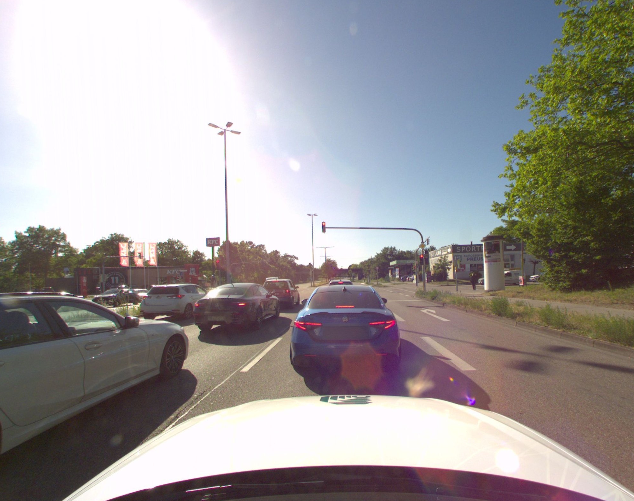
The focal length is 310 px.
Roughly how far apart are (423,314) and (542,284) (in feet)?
32.5

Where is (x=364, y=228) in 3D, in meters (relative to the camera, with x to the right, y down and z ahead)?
(3.94, -1.68, 24.84)

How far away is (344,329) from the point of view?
180 inches

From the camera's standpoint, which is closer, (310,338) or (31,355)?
(31,355)

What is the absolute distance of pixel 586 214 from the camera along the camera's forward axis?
43.4 feet

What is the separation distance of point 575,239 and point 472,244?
4320cm

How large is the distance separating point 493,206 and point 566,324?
1956 centimetres

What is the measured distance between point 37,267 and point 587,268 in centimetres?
10334

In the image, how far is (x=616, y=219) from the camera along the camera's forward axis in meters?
12.8

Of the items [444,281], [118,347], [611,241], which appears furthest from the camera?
[444,281]

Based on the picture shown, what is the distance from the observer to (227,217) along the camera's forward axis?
27066mm

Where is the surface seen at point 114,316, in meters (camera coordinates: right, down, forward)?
(-2.48, 0.81, 3.99)

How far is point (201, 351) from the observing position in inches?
266

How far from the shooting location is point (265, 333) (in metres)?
8.77

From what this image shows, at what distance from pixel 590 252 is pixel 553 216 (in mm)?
3378

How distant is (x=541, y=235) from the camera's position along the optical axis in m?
14.7

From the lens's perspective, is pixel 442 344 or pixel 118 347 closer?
pixel 118 347

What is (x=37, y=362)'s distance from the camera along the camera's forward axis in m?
2.90

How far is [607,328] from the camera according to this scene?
232 inches

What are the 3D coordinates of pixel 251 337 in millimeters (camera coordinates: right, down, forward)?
(-1724, 2327, 8300)

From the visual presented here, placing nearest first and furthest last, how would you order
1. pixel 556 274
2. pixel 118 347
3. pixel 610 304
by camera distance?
pixel 118 347, pixel 610 304, pixel 556 274

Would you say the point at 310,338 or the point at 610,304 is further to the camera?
the point at 610,304

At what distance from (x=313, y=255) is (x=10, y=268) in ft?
263
